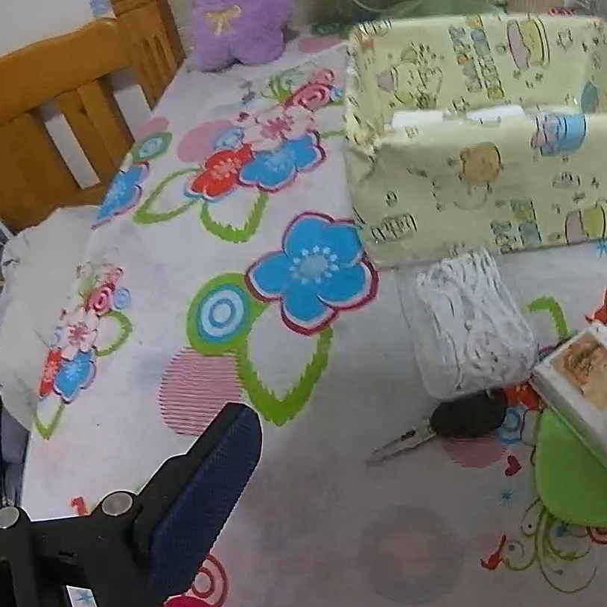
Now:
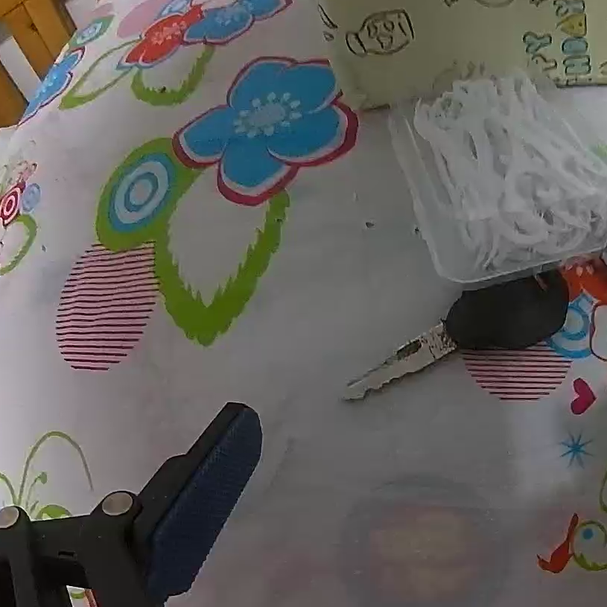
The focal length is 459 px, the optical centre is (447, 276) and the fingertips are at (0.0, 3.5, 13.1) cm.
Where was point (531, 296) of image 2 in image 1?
[483, 405]
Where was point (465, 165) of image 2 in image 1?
[447, 321]
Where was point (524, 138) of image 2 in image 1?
[483, 308]
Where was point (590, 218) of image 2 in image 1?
[520, 359]
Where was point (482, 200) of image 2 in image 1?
[456, 346]
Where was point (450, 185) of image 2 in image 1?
[437, 333]
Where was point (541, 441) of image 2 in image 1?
[486, 492]
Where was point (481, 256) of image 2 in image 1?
[453, 381]
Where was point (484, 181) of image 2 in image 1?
[458, 333]
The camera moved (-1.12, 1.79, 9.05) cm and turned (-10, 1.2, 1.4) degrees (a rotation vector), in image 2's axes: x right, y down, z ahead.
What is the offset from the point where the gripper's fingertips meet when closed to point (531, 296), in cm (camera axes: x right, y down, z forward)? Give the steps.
Match in image 1: (483, 405)
Lens distortion: small
Without the rotation = (483, 405) rotated by (10, -1.2, -1.4) degrees = (474, 321)
Parallax in x = 474 - 531 = -57 px
Pixels from centre = 474 - 447 = 27 px
Depth = (focal length · move right - pixels from centre · move ahead) / parallax = (459 · (-1.12) - 27 · 9.05) / (-57) = (-514.08 - 244.35) / (-57) = -758.43 / (-57) = 13.3 cm
Right of the camera = (x - centre x) · depth / focal length = (531 - 447) · 13.3 / 459 = 2.4 cm
Down from the camera = (y - centre y) · depth / focal length = (296 - 276) · 13.3 / 459 = 0.6 cm
From the fingertips = (right, down, depth) - fingertips = (2.4, 0.6, 13.3) - (0.0, 3.5, 13.1) = (2.4, -2.9, 0.2) cm
If I closed now, would that point be between the fingertips? no
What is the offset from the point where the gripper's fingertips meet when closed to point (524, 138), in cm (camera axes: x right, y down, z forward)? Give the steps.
Match in image 1: (483, 308)
Lens distortion: small
Without the rotation = (483, 308) rotated by (10, -1.2, -1.4) degrees = (473, 227)
Parallax in y = 227 - 138 = 89 px
Pixels from centre = 227 - 276 = -49 px
Depth = (focal length · move down - pixels from centre · move ahead) / parallax = (459 · 1.79 - (-49) · 9.05) / 89 = (821.61 - (-443.45)) / 89 = 1265.06 / 89 = 14.2 cm
Right of the camera ≈ 2.5 cm
Down from the camera ≈ -4.4 cm
From the fingertips = (right, down, depth) - fingertips = (2.5, -4.4, 14.2) - (0.0, 3.5, 13.1) = (2.5, -7.9, 1.1) cm
If I closed now, would that point be between the fingertips? no
